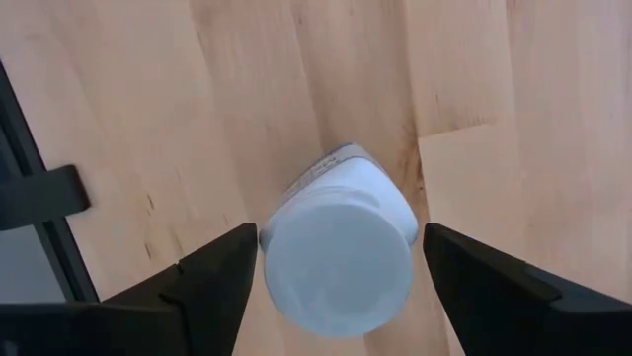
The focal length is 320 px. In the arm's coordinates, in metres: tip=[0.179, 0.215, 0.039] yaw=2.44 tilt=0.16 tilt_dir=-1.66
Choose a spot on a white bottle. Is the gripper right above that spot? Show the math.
White bottle: at (339, 232)
Where the gripper would land: (345, 235)
Offset right in the image ~ -0.002 m
Offset up in the image ~ 0.013 m
Image right, in the arm's axes = (cos(yaw), sin(yaw)) = (cos(2.44), sin(2.44)) = (-0.764, 0.645)
Image up, in the arm's axes = (-sin(yaw), cos(yaw)) = (-0.645, -0.764)
Move = offset right * image right + offset up * image up = -0.002 * (-0.764, 0.645) + 0.013 * (-0.645, -0.764) = (-0.007, -0.011) m
New position = tip + move = (0.179, 0.215) + (-0.007, -0.011) = (0.172, 0.204) m
Length of the move = sqrt((-0.007)**2 + (-0.011)**2) = 0.013 m
Lined up (within 0.02 m)? 0.013 < 0.02, so yes
